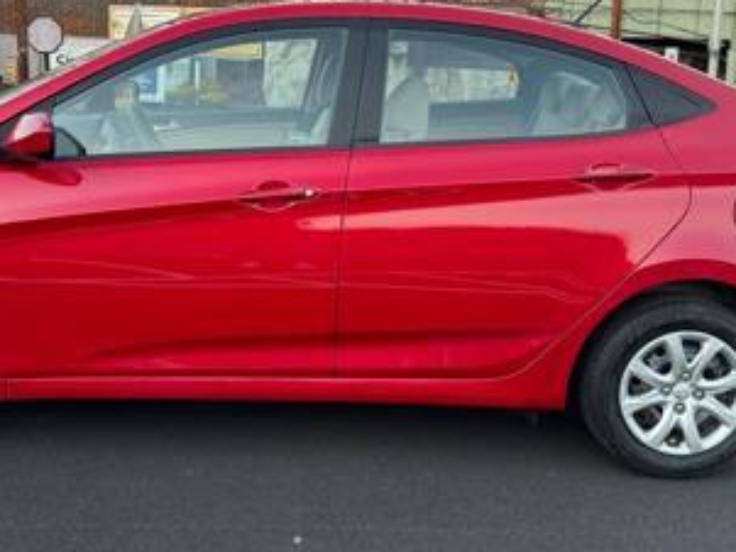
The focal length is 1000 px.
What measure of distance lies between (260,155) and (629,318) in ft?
4.72

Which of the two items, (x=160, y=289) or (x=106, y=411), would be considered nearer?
(x=160, y=289)

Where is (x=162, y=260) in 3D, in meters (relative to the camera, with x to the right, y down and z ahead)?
(-0.71, -0.05, 3.40)

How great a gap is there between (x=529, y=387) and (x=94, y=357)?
157cm

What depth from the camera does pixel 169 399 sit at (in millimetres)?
3832

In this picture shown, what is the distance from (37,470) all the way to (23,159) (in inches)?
43.7

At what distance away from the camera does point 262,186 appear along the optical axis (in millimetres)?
3403

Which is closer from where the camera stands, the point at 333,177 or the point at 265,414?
the point at 333,177

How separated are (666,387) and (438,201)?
107cm

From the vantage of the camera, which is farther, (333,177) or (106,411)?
(106,411)

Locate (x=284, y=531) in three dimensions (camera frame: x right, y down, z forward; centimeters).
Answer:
(-27, 82, 323)

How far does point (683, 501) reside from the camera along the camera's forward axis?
364 centimetres

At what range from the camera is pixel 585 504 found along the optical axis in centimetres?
356

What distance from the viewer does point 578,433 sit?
4.18 meters

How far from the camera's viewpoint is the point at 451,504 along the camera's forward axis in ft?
11.5

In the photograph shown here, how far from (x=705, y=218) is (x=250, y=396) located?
172 centimetres

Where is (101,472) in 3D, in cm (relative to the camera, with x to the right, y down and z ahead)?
(-95, 70, 354)

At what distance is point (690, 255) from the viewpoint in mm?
3597

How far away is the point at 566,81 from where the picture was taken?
369 cm

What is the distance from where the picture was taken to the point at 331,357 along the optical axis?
11.8ft

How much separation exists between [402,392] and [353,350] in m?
0.24
